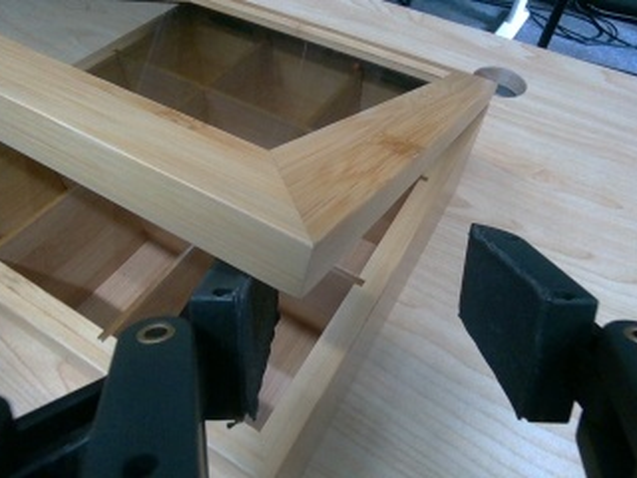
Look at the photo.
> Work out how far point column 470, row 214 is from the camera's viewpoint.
Roughly 29.7 cm from the viewpoint.
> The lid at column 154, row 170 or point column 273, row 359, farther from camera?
Point column 273, row 359 is more distant.
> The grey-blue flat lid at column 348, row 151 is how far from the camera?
The camera can't see the grey-blue flat lid from here.
